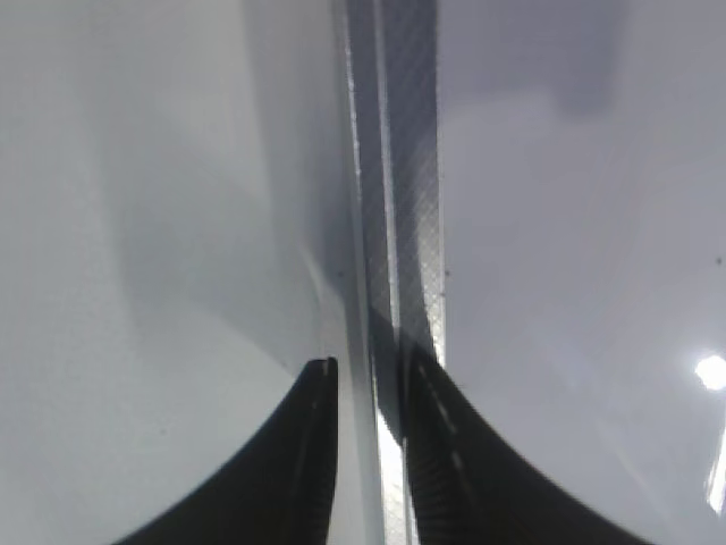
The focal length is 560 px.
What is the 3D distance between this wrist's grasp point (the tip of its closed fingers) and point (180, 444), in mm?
42

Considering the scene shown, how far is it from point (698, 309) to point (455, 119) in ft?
0.219

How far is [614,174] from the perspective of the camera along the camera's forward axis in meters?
0.102

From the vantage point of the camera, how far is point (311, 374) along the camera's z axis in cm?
10.7

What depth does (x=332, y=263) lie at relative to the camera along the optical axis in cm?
10.5

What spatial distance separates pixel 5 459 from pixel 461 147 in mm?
110

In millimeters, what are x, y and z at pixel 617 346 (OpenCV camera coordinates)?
(53, 19, 118)

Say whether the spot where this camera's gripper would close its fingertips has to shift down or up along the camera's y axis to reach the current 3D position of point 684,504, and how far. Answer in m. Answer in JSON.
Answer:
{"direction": "down", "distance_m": 0.027}

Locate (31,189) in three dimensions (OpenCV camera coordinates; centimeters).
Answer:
(-5.7, -1.1, 9.6)

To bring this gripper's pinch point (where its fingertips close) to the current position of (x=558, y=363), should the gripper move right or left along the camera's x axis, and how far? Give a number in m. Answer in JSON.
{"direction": "right", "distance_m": 0.038}

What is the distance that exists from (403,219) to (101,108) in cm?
5.4

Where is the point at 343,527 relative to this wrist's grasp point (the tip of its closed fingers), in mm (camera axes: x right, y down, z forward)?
(-8, 30, 15)

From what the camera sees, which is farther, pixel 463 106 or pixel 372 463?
pixel 372 463

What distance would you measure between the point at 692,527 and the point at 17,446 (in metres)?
0.160

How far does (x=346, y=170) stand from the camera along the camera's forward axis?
0.098 meters

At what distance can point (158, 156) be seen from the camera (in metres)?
0.097

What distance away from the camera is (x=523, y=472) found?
0.077 m

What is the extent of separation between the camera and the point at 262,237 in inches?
4.02

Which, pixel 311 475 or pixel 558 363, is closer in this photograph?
pixel 311 475

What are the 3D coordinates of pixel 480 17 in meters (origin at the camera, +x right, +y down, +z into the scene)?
(0.019, -0.037, 0.089)

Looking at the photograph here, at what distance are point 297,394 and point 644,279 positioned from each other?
0.235ft

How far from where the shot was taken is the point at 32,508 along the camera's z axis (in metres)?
0.121

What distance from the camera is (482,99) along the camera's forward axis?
94mm

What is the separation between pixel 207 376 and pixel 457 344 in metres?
0.052

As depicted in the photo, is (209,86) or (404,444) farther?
(404,444)
